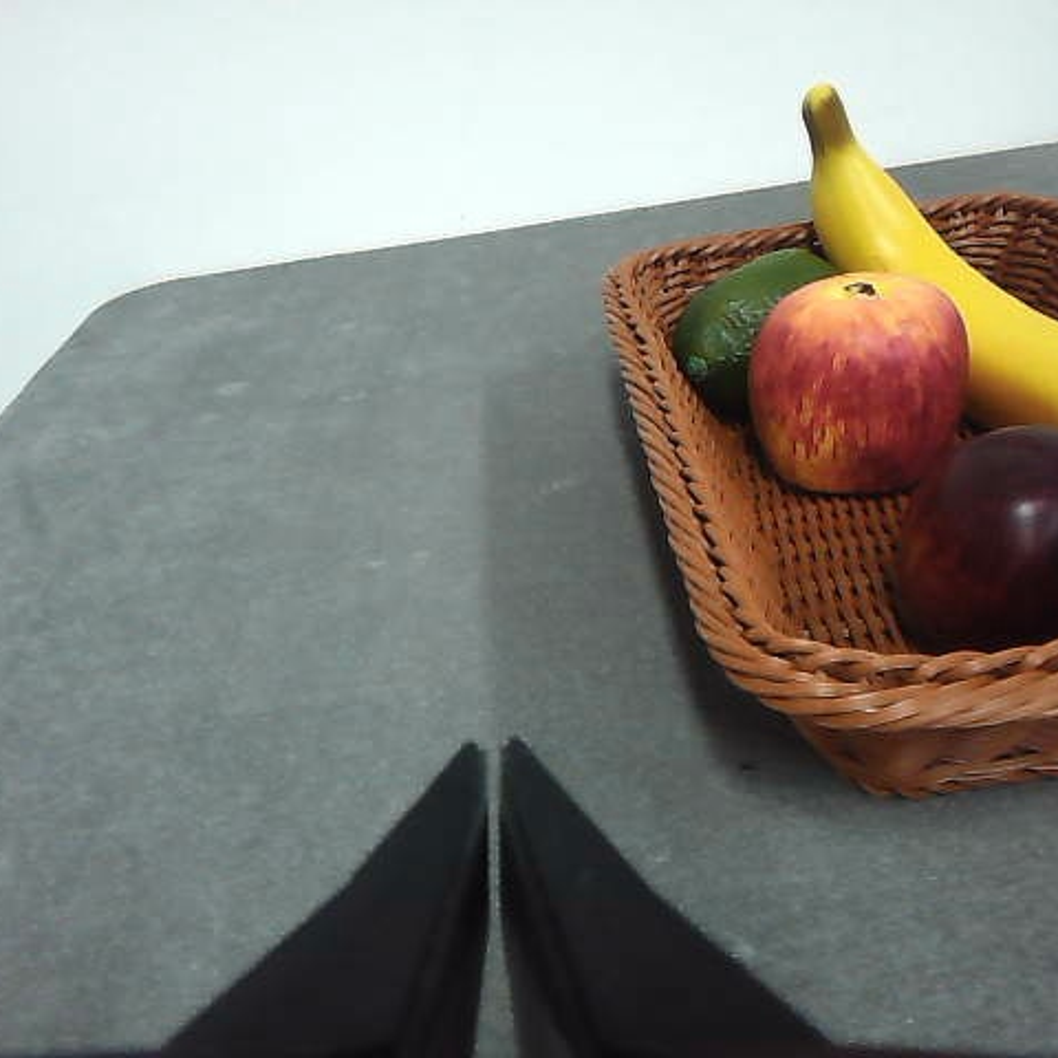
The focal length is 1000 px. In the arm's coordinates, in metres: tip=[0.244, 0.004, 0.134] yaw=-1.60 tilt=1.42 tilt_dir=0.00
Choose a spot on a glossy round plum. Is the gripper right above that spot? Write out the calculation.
Glossy round plum: pixel (1030, 536)
Going straight down, the gripper lands: below the picture
Gap right in the picture ≈ 0.118 m
Gap up in the picture ≈ 0.113 m
Picture right, in the arm's axes = (cos(yaw), sin(yaw)) = (cos(-1.60), sin(-1.60)) = (-0.029, -1.000)
Picture up, in the arm's axes = (-sin(yaw), cos(yaw)) = (1.000, -0.029)
Move = gap right · picture right + gap up · picture up = 0.118 · (-0.029, -1.000) + 0.113 · (1.000, -0.029) = (0.110, -0.121) m
Goal = tip + move = (0.244, 0.004) + (0.110, -0.121) = (0.354, -0.117) m
Distance to move = √(0.110² + (-0.121)²) = 0.164 m
Lined up (within 0.02 m)? 0.164 ≥ 0.02, so no
